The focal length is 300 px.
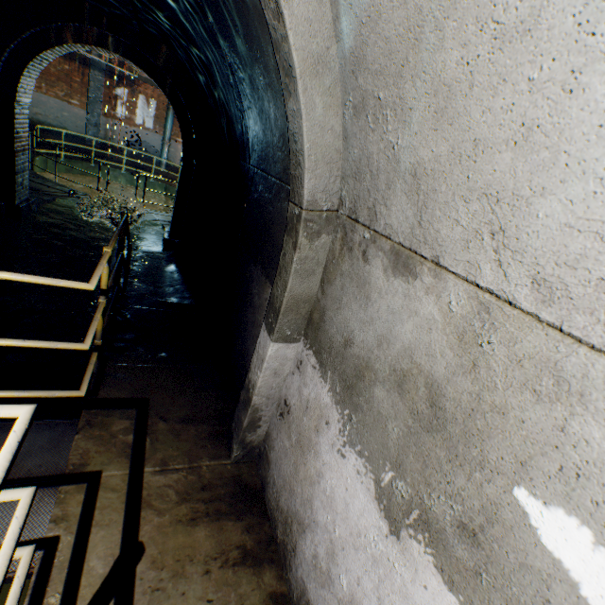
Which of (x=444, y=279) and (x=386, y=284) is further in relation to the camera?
(x=386, y=284)

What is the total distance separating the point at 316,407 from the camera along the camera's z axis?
1.93 m

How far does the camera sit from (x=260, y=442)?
8.64 feet

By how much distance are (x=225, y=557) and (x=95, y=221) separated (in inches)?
397

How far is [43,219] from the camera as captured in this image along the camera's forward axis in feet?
25.1

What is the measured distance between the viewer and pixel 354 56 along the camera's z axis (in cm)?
132

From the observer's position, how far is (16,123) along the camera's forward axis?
6277 millimetres

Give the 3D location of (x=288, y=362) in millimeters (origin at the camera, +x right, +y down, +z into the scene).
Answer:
(-104, 455, 2293)

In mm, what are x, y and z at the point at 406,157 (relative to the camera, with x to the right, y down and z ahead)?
(413, -579, 1208)

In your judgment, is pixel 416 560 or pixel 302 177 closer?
pixel 416 560

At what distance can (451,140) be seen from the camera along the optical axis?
99 centimetres

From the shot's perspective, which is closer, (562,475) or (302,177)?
(562,475)

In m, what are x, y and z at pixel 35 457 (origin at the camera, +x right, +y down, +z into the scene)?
(-1.90, 1.10, 2.15)

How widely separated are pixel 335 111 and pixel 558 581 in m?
1.94

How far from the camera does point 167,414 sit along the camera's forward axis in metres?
2.82

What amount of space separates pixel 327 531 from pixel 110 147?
23.1 meters

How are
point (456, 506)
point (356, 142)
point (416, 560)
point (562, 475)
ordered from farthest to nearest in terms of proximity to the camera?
point (356, 142) > point (416, 560) > point (456, 506) > point (562, 475)

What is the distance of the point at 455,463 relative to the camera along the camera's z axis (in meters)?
1.06

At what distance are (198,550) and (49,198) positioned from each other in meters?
10.5

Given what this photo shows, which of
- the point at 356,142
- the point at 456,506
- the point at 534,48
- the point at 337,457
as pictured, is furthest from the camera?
the point at 337,457

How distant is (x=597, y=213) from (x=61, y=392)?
316 cm

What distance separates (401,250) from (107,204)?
2036 cm

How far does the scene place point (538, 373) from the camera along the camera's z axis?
832 millimetres
